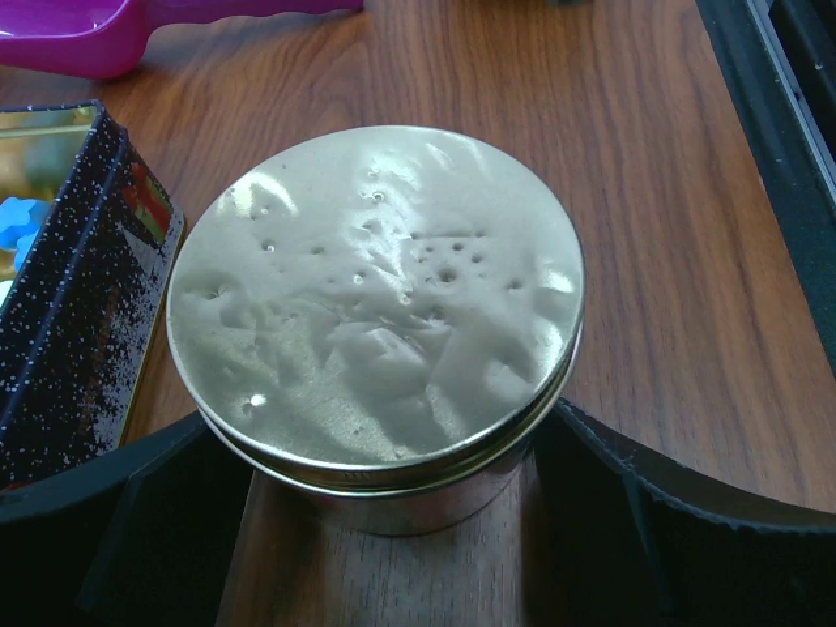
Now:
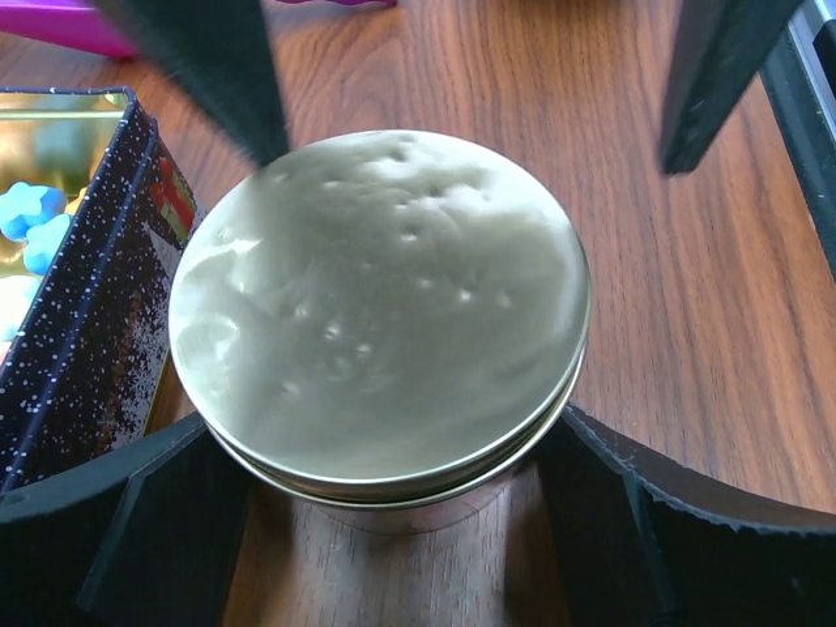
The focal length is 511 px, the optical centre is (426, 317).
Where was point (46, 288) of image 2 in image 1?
[20, 280]
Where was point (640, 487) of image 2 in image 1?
on the gripper
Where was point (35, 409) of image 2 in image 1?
[14, 388]
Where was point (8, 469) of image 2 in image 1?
out of view
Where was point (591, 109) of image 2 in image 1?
[547, 92]
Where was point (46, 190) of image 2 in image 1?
[34, 202]
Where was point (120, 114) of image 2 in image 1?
[91, 124]
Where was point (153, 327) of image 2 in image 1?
[132, 319]
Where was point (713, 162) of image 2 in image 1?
[666, 134]
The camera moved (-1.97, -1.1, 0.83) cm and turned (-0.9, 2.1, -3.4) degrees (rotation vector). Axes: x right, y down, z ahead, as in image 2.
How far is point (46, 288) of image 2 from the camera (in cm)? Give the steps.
In image 1: (20, 280)
Lens distortion: small
With the camera's turn undone = (20, 280) rotated by (0.9, -2.1, 3.4) degrees = (-9, 245)
Disparity in x = -9 − 46 = -55 px
Pixels from centre = -9 − 426 = -435 px
Depth = (focal length × move right − pixels from centre × move ahead) / disparity = (511 × (-1.97) − (-435) × 0.83) / (-55) = (-1006.67 − (-361.05)) / (-55) = -645.62 / (-55) = 11.7 cm
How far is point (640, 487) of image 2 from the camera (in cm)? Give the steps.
In image 1: it moves with the camera, so can't triangulate
Depth ≈ 8.1 cm
